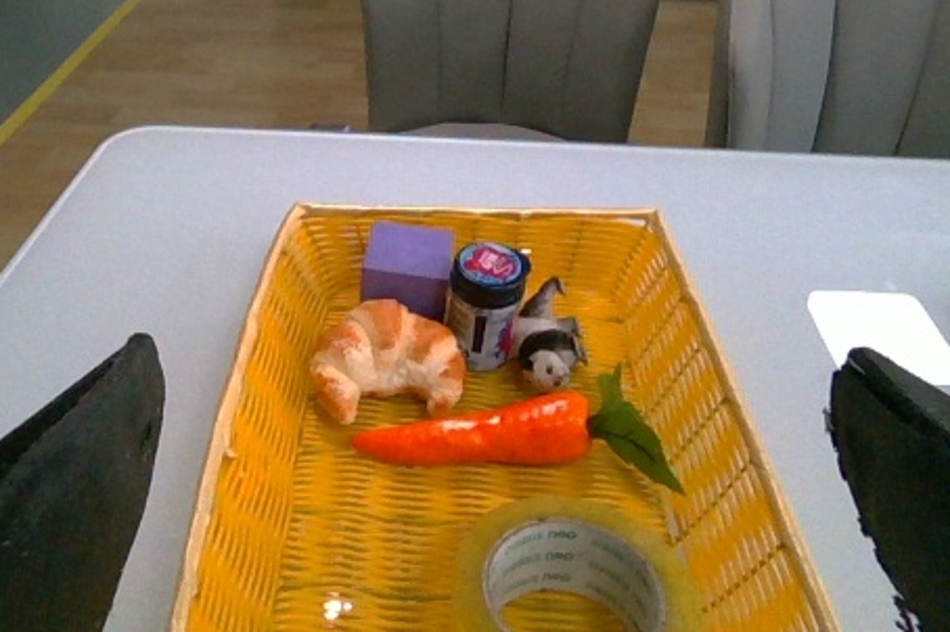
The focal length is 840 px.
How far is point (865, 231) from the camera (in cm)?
73.8
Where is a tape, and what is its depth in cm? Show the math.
Pixel: (532, 545)
Edge pixels: (455, 591), (695, 591)
Apparent size = 695 - 455 = 240 px
True size: about 11.1 cm
Depth = focal length * true size / apparent size = 840 * 11.1 / 240 = 38.9 cm
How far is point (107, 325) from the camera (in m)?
0.626
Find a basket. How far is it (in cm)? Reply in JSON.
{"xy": [304, 524], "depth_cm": 46.0}
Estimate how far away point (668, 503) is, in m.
0.482
